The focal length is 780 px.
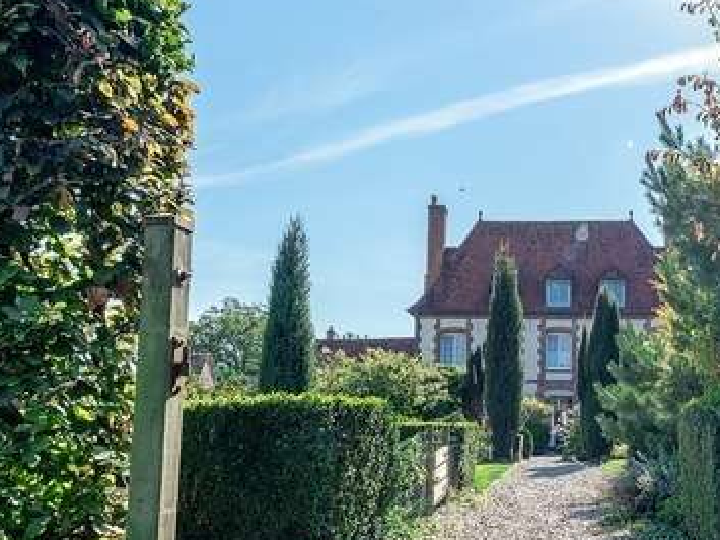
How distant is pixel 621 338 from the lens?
13655mm

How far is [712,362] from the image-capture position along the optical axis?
26.1 ft

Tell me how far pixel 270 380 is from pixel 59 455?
923 cm

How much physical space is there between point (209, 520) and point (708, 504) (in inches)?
148

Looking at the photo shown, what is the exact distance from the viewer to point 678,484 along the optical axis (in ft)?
25.5

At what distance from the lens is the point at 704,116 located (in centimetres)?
977

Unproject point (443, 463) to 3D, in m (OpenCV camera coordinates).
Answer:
(1.18, 2.68, 10.66)

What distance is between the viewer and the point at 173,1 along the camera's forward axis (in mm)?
4341

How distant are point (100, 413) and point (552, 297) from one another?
2824 cm

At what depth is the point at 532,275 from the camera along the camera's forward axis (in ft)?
103

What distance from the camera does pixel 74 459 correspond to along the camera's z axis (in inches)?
148

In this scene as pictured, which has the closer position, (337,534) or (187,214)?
(187,214)

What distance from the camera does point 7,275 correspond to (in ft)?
11.9

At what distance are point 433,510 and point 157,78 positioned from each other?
283 inches

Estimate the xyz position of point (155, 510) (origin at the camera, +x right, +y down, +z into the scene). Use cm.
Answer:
(-88, 106, 351)

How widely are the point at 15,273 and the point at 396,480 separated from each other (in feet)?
16.1

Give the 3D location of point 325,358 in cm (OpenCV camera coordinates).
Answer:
(-93, 265, 2341)

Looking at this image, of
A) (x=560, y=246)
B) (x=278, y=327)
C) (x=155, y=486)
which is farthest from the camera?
(x=560, y=246)

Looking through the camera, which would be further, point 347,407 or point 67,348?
point 347,407

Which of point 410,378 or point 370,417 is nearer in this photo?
point 370,417

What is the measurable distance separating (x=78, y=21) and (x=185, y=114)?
731 mm

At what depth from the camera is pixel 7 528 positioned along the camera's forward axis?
364cm

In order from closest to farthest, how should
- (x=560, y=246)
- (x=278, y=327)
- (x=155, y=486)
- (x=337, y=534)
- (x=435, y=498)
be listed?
(x=155, y=486) < (x=337, y=534) < (x=435, y=498) < (x=278, y=327) < (x=560, y=246)
